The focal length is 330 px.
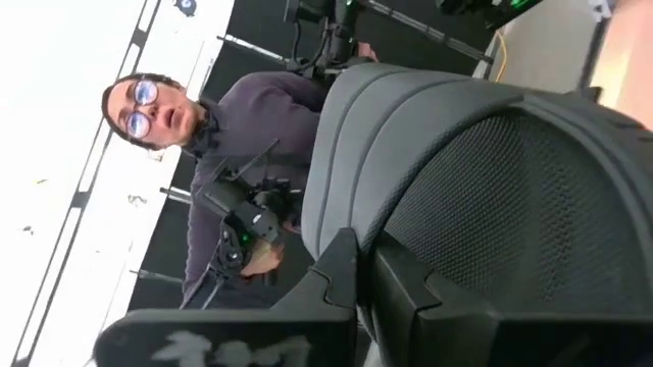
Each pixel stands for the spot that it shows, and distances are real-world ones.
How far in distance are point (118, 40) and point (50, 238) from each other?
1.374m

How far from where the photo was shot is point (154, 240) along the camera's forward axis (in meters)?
2.098

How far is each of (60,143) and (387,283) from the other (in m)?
2.692

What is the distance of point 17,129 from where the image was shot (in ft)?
6.570

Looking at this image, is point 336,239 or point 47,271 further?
point 47,271

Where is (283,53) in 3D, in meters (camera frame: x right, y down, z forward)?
(-0.290, -0.853, 2.115)

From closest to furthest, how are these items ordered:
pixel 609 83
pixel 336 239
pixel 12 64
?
1. pixel 336 239
2. pixel 609 83
3. pixel 12 64

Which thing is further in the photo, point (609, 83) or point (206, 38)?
point (206, 38)

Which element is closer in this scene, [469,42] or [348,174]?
[348,174]

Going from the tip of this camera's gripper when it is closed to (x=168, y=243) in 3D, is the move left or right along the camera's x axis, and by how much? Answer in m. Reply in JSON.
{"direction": "left", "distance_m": 1.030}

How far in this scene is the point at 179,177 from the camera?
6.809 ft

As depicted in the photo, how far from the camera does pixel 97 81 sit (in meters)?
2.158

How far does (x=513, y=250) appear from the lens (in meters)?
0.115

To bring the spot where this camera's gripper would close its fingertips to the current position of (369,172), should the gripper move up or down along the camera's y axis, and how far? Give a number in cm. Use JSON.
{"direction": "up", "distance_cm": 2.2}

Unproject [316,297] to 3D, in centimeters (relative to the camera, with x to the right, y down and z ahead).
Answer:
(-0.2, 2.1, 6.1)

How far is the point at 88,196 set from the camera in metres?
2.198

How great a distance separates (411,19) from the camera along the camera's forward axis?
6.976 ft

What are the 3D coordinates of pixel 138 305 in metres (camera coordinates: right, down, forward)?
(-1.254, 0.788, 2.155)

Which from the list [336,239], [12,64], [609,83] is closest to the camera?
[336,239]

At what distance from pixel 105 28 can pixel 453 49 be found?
2.299m

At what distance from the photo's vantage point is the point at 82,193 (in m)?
2.179

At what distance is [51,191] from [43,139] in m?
0.333

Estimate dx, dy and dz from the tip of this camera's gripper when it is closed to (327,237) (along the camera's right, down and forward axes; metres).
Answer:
(-0.011, 0.001, 0.017)

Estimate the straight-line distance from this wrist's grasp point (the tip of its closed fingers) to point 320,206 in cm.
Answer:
3.1

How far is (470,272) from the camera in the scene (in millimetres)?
126

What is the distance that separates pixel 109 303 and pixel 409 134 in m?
2.834
